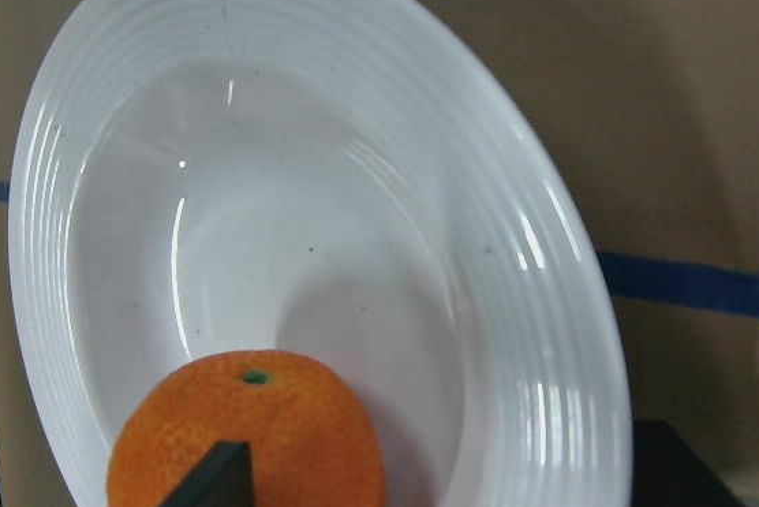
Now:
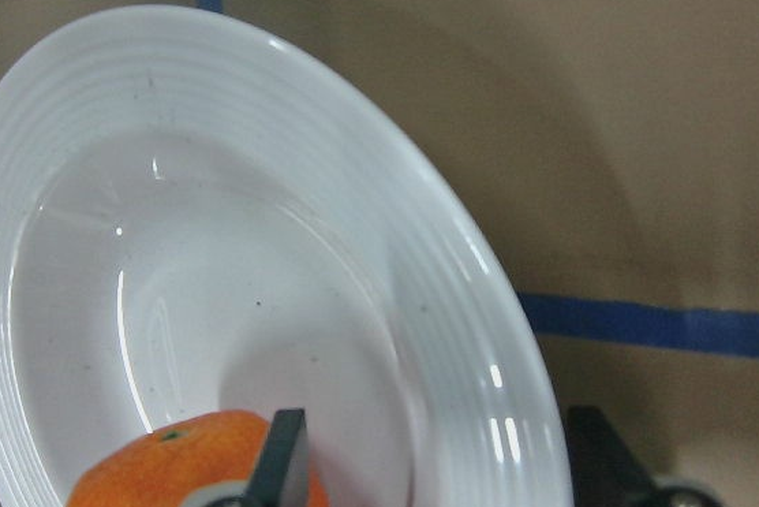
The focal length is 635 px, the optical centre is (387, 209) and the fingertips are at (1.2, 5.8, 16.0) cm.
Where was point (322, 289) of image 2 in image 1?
[379, 236]
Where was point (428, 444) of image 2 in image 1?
[479, 392]
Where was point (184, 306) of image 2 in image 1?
[238, 248]
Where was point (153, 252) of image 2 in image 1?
[211, 190]
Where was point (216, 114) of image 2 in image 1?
[288, 46]
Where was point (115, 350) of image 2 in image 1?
[166, 289]
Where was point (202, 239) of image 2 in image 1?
[261, 180]
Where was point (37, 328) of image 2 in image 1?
[92, 261]
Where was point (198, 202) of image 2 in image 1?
[260, 142]
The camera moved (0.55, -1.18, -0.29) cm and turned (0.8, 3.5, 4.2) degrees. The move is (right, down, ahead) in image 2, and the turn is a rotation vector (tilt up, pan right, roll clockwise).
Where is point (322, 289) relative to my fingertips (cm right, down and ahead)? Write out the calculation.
Match in image 1: (379, 236)
Lens distortion: small
Corrected for the turn = (379, 236) rotated by (-0.8, -3.5, -4.2) degrees = (342, 247)
Disparity in y = 247 - 289 = -42 px
Pixels from centre = 247 - 209 = 38 px
Depth = (focal length × move down - pixels from centre × move ahead) / disparity = (635 × (-1.18) - 38 × (-0.29)) / (-42) = (-749.3 - (-11.02)) / (-42) = -738.28 / (-42) = 17.6 cm
Right of the camera = (x - centre x) × depth / focal length = (322 - 387) × 17.6 / 635 = -1.8 cm
Down from the camera = (y - centre y) × depth / focal length = (289 - 209) × 17.6 / 635 = 2.2 cm
From the fingertips = (right, down, depth) - fingertips = (-1.8, 2.2, 17.6) - (1.2, 5.8, 16.0) = (-3.0, -3.6, 1.6) cm
Is that point where the fingertips would close? no
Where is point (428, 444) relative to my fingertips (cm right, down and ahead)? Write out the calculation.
Match in image 1: (479, 392)
Lens distortion: small
Corrected for the turn = (479, 392) rotated by (-0.8, -3.5, -4.2) degrees = (453, 394)
Disparity in y = 394 - 444 = -50 px
Pixels from centre = 394 - 209 = 185 px
Depth = (focal length × move down - pixels from centre × move ahead) / disparity = (635 × (-1.18) - 185 × (-0.29)) / (-50) = (-749.3 - (-53.65)) / (-50) = -695.65 / (-50) = 13.9 cm
Right of the camera = (x - centre x) × depth / focal length = (428 - 387) × 13.9 / 635 = 0.9 cm
Down from the camera = (y - centre y) × depth / focal length = (444 - 209) × 13.9 / 635 = 5.1 cm
From the fingertips = (right, down, depth) - fingertips = (0.9, 5.1, 13.9) - (1.2, 5.8, 16.0) = (-0.3, -0.7, -2.1) cm
Is that point where the fingertips would close? yes
